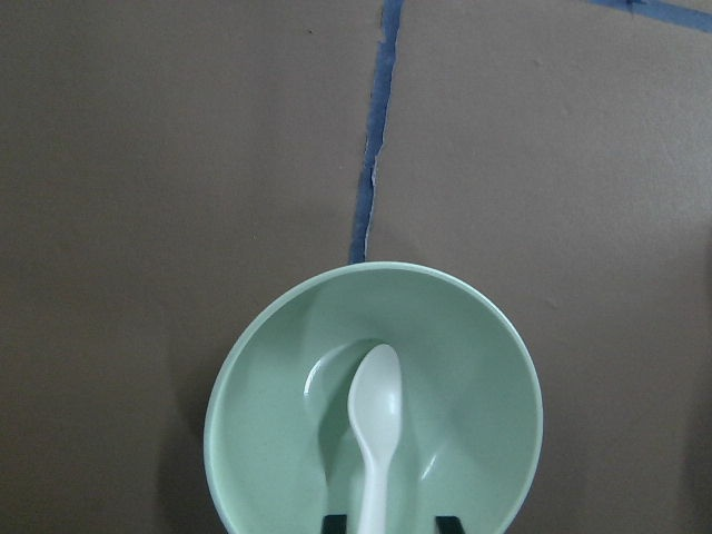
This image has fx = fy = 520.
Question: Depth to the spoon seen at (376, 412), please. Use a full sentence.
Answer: The image puts the spoon seen at (376, 412) at a depth of 23.1 centimeters.

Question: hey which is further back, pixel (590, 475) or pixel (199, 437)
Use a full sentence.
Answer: Of pixel (590, 475) and pixel (199, 437), the one sitting further away is pixel (590, 475).

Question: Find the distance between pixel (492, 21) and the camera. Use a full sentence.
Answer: From the viewpoint of this photo, pixel (492, 21) is 26.3 centimeters away.

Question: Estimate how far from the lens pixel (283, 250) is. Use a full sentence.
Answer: The image puts pixel (283, 250) at a depth of 24.9 centimeters.

